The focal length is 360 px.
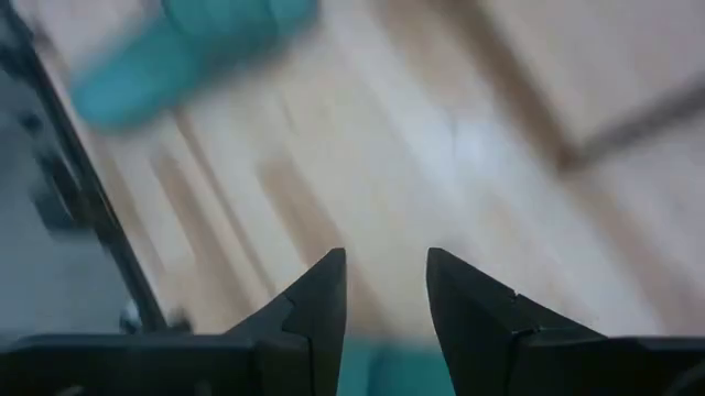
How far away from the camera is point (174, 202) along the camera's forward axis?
34.6cm

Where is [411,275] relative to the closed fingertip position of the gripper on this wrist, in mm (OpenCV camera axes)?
(40, 48, 202)

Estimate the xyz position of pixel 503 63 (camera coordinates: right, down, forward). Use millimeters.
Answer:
(139, -127, 327)

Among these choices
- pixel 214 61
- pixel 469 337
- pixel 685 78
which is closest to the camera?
pixel 469 337

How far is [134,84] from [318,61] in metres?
0.177

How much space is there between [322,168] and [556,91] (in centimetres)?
20.5

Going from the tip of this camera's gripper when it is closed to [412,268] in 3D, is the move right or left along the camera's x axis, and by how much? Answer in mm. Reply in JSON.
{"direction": "right", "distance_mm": 41}

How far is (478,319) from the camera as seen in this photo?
0.231 feet

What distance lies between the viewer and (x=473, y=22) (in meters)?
0.335

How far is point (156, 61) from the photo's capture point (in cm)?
33.9

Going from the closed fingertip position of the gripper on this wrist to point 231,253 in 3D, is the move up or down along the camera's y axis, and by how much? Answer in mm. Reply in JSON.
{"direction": "down", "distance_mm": 32}

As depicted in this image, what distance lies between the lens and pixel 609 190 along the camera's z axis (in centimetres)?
30.1

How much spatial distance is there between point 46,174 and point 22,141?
0.369ft

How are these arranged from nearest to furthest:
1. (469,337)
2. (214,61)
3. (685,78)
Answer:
(469,337) < (685,78) < (214,61)

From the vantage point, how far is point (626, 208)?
0.977 feet

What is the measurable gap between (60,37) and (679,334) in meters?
0.661

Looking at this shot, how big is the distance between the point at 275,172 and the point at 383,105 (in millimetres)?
120

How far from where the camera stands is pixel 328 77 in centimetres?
34.5

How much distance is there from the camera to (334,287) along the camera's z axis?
77 millimetres

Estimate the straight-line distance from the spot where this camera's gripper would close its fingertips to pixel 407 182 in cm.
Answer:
22.0

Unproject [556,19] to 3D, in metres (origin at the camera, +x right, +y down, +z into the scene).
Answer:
(0.162, -0.145, 0.281)

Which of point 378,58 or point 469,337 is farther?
point 378,58

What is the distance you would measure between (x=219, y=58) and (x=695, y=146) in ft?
1.385

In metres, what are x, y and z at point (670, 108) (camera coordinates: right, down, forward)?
(0.240, -0.069, 0.266)

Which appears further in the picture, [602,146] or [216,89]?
[216,89]

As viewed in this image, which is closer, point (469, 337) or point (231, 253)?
point (469, 337)

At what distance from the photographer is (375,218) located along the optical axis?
0.322m
